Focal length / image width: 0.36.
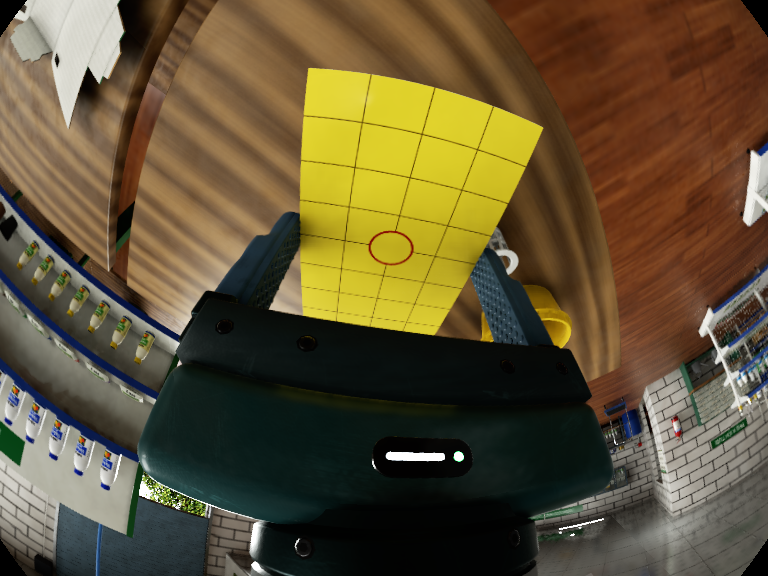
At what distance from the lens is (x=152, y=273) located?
1.128 ft

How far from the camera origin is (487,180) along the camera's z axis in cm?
11.5

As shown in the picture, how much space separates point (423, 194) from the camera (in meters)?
0.123

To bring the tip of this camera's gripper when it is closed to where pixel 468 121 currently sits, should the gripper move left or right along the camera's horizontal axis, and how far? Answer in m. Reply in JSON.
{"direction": "right", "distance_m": 0.030}

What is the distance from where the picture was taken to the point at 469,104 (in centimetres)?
9.0

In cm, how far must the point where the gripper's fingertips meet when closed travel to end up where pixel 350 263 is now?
2.6

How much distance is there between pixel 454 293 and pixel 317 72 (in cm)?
14.4

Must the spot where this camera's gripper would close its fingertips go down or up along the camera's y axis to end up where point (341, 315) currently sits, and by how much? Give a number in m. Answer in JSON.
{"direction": "down", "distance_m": 0.044}

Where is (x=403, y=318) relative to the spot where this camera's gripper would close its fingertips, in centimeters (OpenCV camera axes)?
(1.0, 4.6, 4.3)

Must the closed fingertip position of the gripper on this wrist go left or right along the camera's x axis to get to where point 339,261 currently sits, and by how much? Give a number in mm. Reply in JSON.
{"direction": "left", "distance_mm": 29}

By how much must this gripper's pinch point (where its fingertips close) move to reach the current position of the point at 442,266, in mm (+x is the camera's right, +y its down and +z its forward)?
(29, 12, 5)

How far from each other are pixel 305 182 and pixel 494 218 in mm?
94

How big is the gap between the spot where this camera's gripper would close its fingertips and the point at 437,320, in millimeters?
73

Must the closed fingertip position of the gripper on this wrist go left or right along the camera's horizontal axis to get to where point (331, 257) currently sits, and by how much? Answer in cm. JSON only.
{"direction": "left", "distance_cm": 3.4}

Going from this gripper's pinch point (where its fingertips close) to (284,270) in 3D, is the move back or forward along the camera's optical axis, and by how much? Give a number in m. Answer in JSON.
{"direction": "back", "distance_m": 0.026}

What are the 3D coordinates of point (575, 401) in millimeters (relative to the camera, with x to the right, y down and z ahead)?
(54, 32, 61)

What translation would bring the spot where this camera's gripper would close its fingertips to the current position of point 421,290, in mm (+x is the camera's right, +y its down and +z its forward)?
(19, 26, 21)

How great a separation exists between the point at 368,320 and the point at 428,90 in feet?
0.496

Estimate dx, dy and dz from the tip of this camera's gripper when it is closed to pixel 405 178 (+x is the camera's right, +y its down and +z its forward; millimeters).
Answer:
(6, -25, -34)

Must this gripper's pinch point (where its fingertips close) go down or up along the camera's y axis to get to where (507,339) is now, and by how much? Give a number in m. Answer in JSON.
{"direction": "down", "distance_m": 0.046}
